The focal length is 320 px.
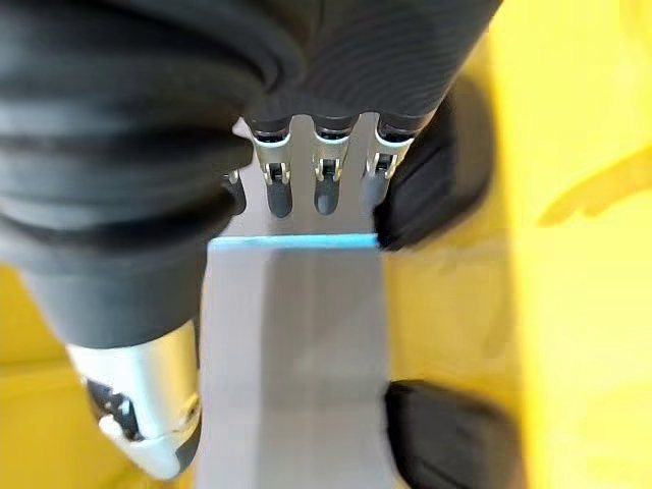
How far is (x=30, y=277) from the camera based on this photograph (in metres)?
0.060

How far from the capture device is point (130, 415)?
0.090m

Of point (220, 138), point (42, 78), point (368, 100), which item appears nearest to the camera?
point (42, 78)

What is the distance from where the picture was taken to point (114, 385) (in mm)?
83

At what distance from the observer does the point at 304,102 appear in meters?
0.087

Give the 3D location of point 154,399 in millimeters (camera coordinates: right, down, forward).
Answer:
(-43, 39, 90)

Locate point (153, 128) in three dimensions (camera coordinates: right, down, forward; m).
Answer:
(-0.024, -0.020, 0.050)

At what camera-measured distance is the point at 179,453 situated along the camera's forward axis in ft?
0.355

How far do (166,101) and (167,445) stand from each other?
102 millimetres

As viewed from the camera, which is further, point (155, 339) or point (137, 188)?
point (155, 339)

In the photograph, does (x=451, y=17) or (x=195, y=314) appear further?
(x=195, y=314)

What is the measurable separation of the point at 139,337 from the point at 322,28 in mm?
76

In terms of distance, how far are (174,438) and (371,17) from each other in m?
0.124

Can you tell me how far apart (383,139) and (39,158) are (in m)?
0.128

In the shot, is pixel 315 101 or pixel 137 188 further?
pixel 315 101

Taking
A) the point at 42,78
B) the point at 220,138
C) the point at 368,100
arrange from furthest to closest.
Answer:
the point at 368,100, the point at 220,138, the point at 42,78

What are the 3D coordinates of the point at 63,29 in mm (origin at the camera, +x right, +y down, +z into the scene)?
(-29, -27, 37)

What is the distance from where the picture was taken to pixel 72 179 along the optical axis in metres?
0.048

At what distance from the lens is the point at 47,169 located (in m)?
0.047

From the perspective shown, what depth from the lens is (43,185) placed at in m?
0.048

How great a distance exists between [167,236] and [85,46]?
3.0cm

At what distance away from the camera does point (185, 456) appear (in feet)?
0.368
